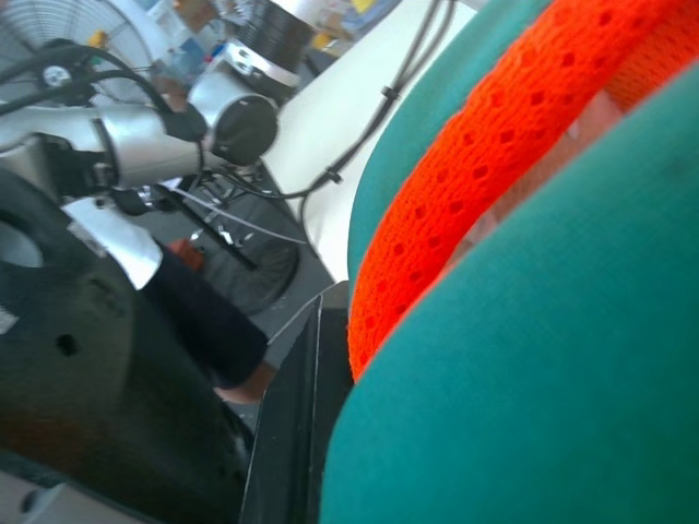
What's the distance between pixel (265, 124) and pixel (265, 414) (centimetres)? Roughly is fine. Best guess: 34 cm.
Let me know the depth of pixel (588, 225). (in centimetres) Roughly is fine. It's 5 cm away.
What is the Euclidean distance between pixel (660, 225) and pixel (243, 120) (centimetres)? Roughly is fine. Looks like 35 cm.
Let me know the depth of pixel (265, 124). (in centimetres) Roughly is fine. Roughly 37 cm from the viewpoint.
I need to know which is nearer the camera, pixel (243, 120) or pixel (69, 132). The closer one is pixel (69, 132).
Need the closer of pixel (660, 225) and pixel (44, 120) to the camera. It looks like pixel (660, 225) is nearer.
